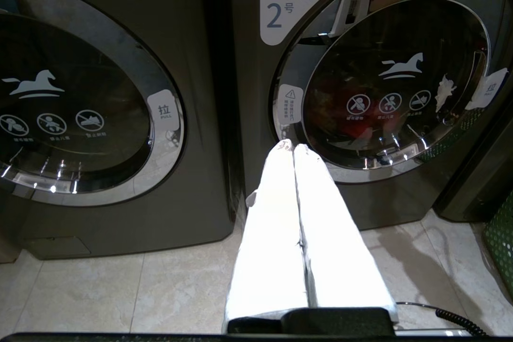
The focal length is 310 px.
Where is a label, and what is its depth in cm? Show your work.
Pixel: (161, 100)
Edge pixels: (152, 116), (176, 107)
Span in the image = sqrt((176 - 152)^2 + (116 - 107)^2) = 26 px
Real span ≈ 5.5 cm
Distance from the camera = focal length * real span / span in the image = 310 * 5.5 / 26 = 65.6 cm
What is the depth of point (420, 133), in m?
0.816
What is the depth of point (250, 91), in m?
0.668
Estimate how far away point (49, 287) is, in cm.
100.1
